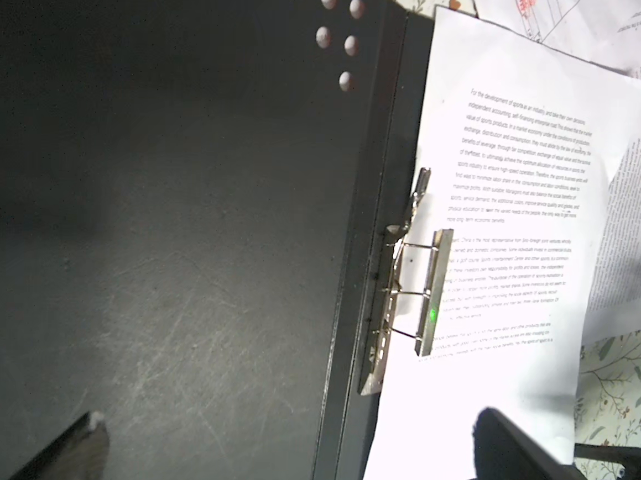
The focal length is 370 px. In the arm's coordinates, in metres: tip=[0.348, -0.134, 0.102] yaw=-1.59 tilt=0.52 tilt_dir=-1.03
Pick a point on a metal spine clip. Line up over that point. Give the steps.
Metal spine clip: at (383, 316)
Going straight down, the gripper lands at: (205, 305)
Offset right in the picture: about 0.103 m
Offset up in the picture: about -0.027 m
Picture right, in the arm's axes = (cos(yaw), sin(yaw)) = (cos(-1.59), sin(-1.59)) = (-0.019, -1.000)
Picture up, in the arm's axes = (-sin(yaw), cos(yaw)) = (1.000, -0.019)
Move = offset right * picture right + offset up * picture up = 0.103 * (-0.019, -1.000) + (-0.027) * (1.000, -0.019) = (-0.029, -0.102) m
Goal = tip + move = (0.348, -0.134) + (-0.029, -0.102) = (0.319, -0.236) m
Distance to move = sqrt((-0.029)^2 + (-0.102)^2) = 0.106 m
Lined up before the move (within 0.02 m)? 0.106 >= 0.02, so no
